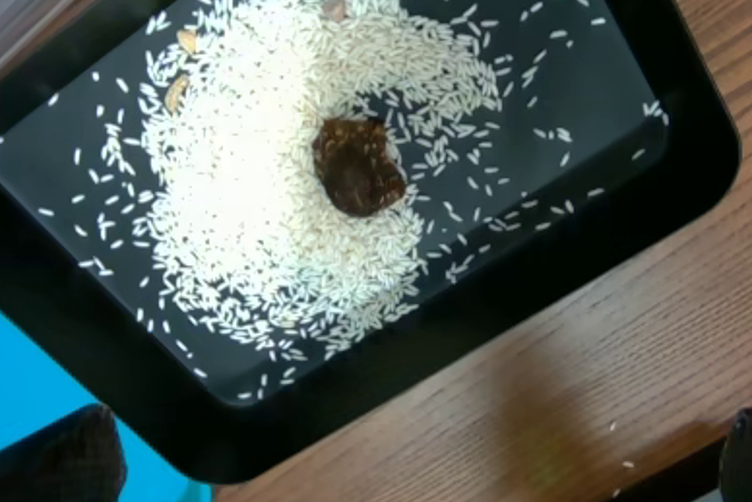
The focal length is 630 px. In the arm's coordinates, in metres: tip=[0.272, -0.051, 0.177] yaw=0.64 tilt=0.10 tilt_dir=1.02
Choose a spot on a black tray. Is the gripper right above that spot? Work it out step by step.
Black tray: pixel (223, 437)
Spot straight below the gripper: (382, 128)
Offset right in the image ~ -0.080 m
Offset up in the image ~ -0.147 m
Image right, in the arm's axes = (cos(yaw), sin(yaw)) = (cos(0.64), sin(0.64)) = (0.802, 0.597)
Image up, in the arm's axes = (-sin(yaw), cos(yaw)) = (-0.597, 0.802)
Move = offset right * image right + offset up * image up = -0.080 * (0.802, 0.597) + (-0.147) * (-0.597, 0.802) = (0.024, -0.166) m
Goal = tip + move = (0.272, -0.051) + (0.024, -0.166) = (0.296, -0.217) m
Distance to move = sqrt(0.024**2 + (-0.166)**2) = 0.168 m
Lined up (within 0.02 m)? 0.168 >= 0.02, so no
